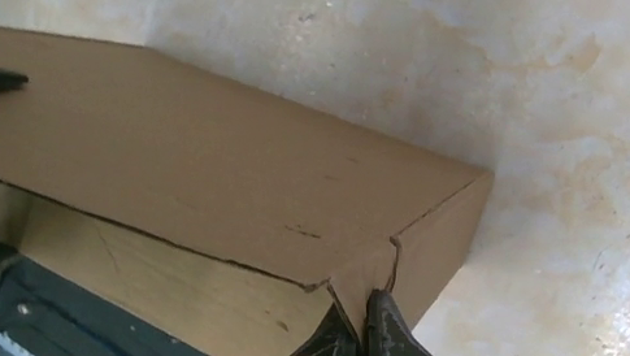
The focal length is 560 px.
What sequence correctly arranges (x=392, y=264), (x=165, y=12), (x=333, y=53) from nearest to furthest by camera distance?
(x=392, y=264)
(x=333, y=53)
(x=165, y=12)

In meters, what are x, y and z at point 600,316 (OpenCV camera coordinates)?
(0.165, 0.079, 0.302)

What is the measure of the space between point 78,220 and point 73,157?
3.5cm

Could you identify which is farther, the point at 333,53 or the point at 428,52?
the point at 333,53

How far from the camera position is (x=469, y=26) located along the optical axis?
320 millimetres

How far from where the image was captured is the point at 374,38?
0.345 m

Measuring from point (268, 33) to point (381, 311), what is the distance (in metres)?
0.287

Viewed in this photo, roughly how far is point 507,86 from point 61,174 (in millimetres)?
240

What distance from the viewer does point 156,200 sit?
0.519ft

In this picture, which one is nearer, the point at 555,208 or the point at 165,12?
the point at 555,208

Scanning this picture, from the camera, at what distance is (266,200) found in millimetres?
177

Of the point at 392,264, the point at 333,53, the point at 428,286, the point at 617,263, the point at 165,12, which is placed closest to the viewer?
the point at 392,264

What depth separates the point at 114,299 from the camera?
0.205 meters

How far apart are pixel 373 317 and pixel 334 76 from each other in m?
0.259

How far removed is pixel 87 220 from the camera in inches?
7.87

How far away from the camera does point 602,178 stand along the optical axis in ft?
0.970

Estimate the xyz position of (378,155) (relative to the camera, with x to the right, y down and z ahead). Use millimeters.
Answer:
(32, -11, 281)

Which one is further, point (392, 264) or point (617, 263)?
point (617, 263)

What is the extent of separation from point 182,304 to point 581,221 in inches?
8.91

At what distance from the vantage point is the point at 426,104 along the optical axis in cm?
33.5

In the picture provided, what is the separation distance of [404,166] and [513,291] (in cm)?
11.7

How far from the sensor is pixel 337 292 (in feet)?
0.415

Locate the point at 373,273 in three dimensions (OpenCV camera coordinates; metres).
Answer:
(0.016, 0.027, 0.154)
